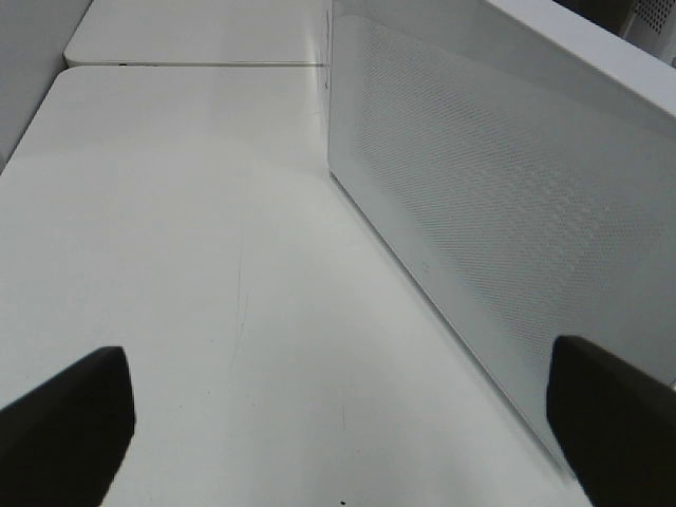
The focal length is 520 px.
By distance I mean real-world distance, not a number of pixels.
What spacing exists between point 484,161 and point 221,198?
11.64 inches

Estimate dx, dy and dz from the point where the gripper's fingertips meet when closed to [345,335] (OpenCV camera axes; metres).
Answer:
(0.008, 0.054, 0.303)

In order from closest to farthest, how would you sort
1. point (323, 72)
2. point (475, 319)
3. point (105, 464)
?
1. point (105, 464)
2. point (475, 319)
3. point (323, 72)

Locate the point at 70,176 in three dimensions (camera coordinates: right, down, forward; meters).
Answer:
(-0.274, -0.055, 0.543)

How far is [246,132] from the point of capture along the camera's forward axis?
60.0cm

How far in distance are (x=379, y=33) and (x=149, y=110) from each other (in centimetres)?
35.5

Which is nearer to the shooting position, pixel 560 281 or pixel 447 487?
pixel 560 281

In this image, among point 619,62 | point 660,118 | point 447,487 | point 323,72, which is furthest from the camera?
point 323,72

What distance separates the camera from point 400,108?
0.38 metres

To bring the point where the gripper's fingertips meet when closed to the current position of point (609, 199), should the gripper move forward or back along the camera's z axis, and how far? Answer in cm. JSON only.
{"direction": "forward", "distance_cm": 12.3}

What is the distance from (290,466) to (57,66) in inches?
23.61

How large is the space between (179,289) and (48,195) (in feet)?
0.62

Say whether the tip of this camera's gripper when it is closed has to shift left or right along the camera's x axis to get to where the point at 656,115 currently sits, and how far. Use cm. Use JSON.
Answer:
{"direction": "right", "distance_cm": 12.8}

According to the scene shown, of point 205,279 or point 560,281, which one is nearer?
point 560,281

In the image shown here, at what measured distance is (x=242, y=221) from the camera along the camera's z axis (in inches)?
19.92

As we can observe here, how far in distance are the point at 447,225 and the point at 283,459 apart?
0.650 feet

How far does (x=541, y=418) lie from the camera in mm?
356

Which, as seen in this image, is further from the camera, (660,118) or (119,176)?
(119,176)

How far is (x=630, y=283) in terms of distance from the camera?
0.25 m

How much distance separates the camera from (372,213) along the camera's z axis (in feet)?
1.61

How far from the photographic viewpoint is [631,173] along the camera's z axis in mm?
230

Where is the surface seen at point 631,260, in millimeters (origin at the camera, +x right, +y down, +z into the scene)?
(137, 14, 245)

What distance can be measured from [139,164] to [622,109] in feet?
1.54

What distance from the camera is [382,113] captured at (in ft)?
1.33

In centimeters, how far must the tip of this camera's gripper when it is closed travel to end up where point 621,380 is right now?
5.8

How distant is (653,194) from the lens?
0.22m

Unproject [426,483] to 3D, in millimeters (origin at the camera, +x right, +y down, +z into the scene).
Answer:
(60, 168, 348)
